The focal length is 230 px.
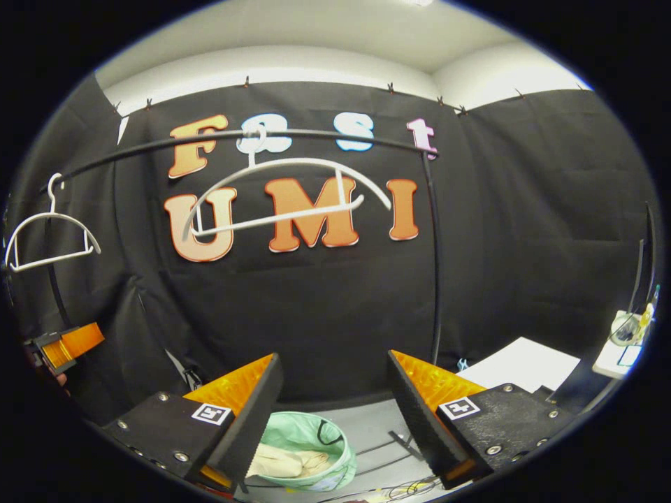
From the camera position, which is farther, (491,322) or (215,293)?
(491,322)

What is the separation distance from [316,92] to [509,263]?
1.468 metres

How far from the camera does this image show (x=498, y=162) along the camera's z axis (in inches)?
38.25

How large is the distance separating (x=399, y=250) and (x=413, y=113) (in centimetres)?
91.4

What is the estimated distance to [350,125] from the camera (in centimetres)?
91.1

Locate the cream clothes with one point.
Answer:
(288, 462)

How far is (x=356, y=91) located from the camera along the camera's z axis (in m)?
0.907

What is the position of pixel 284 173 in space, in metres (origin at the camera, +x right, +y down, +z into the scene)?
(-0.206, -0.366, 0.854)

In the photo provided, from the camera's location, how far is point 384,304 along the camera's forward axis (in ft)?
3.382

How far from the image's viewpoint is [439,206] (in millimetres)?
1051

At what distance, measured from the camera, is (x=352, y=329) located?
39.56 inches

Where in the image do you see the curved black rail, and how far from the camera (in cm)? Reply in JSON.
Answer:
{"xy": [172, 143], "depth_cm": 26.7}

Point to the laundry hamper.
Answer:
(337, 457)

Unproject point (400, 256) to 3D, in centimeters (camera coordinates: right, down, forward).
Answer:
(30.9, 2.7, 103.3)

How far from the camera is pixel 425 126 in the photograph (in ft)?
3.295

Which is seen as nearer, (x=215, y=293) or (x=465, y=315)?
(x=215, y=293)

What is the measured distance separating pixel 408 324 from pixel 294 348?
1.953ft

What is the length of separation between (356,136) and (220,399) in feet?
1.629

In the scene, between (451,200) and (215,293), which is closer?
(215,293)

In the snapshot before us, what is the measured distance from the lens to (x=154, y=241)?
71.8cm
